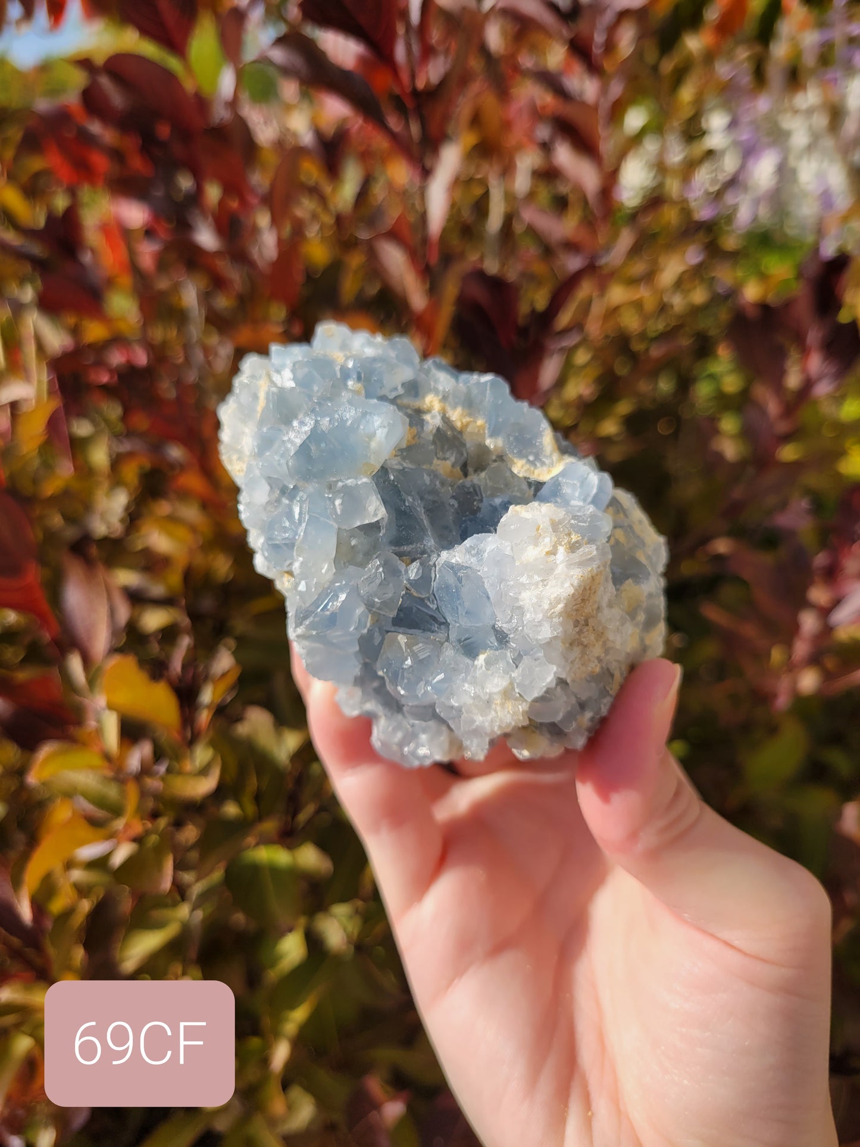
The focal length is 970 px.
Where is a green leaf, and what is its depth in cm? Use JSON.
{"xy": [90, 789], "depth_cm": 34.1}
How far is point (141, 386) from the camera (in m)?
0.41
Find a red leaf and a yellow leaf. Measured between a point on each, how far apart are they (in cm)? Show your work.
Red leaf: pixel (325, 75), depth ≈ 32.5 cm
Yellow leaf: pixel (60, 848), depth ≈ 32.2 cm
Difference in the image plane ≈ 27.2 cm
Depth difference = 32.5 − 32.2 = 0.3 cm
Distance = √(difference in the image plane² + depth difference²) = √(27.2² + 0.3²) = 27.2 cm
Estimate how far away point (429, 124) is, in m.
0.35
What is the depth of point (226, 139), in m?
0.38
